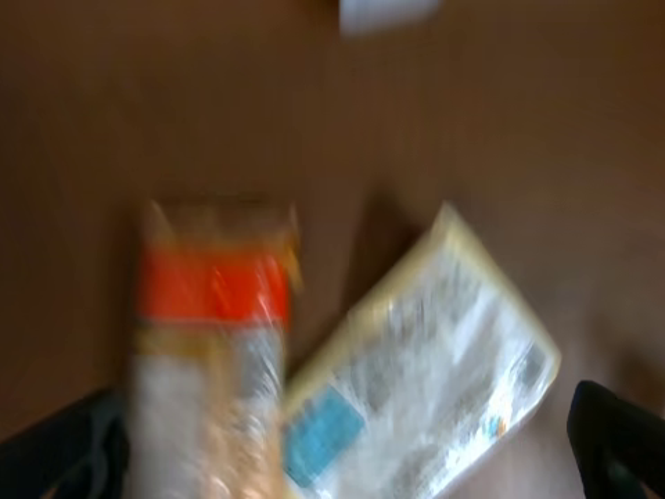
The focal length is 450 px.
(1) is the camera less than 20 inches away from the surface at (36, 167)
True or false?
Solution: True
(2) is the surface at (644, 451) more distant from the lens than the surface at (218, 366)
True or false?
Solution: False
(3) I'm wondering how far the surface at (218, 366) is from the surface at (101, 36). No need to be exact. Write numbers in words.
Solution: Nine inches
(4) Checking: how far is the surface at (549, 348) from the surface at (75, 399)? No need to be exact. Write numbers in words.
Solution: Twelve inches
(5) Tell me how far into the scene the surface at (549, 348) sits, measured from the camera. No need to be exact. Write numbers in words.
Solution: Twelve inches
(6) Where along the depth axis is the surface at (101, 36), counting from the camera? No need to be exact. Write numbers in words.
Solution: Twelve inches
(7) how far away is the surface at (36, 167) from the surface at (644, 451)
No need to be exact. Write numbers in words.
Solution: Thirteen inches
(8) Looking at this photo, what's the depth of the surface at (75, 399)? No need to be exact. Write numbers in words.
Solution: Eleven inches
